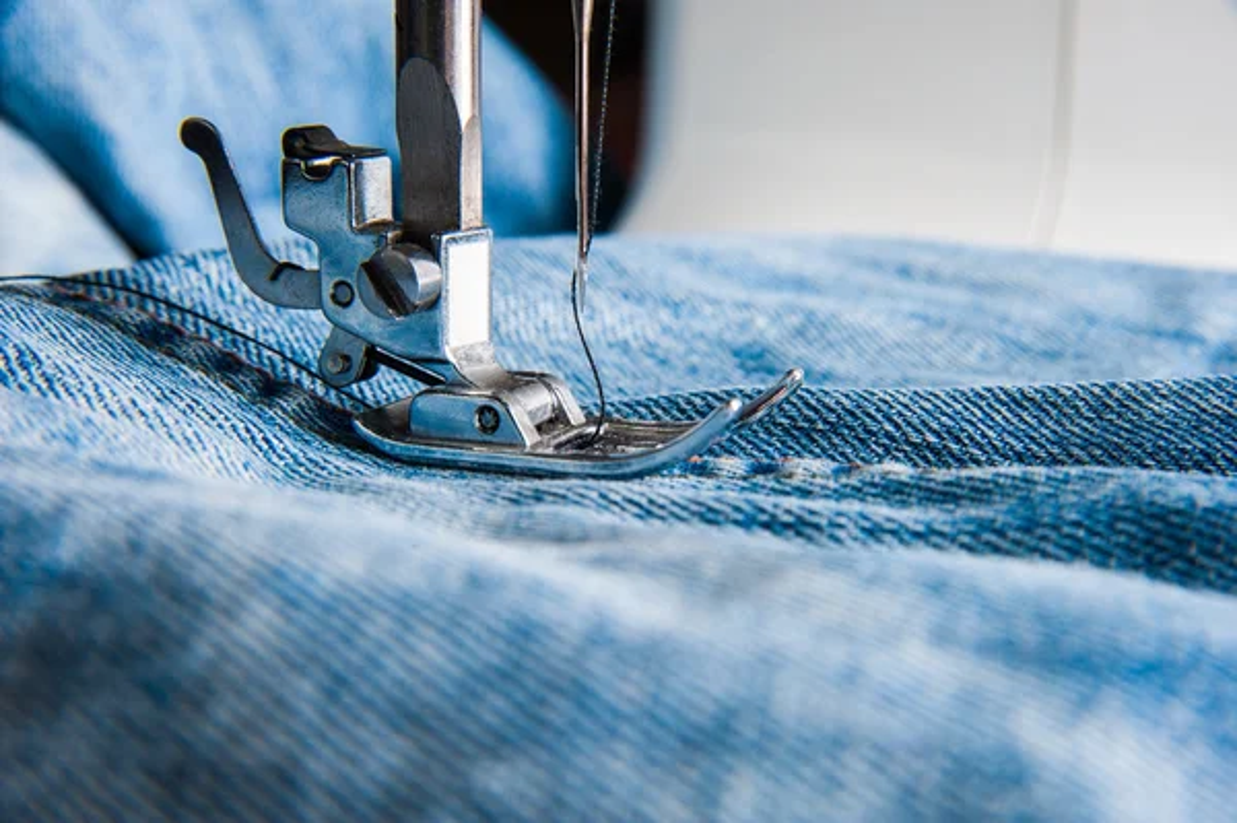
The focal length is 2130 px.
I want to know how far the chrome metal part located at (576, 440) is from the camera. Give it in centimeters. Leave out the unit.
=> 17.3
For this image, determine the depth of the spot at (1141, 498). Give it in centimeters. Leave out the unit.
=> 15.2
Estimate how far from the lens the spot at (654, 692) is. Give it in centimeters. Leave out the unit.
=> 12.6
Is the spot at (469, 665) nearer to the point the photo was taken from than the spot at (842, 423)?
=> Yes.
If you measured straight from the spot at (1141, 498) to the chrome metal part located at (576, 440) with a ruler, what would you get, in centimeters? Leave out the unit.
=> 4.6
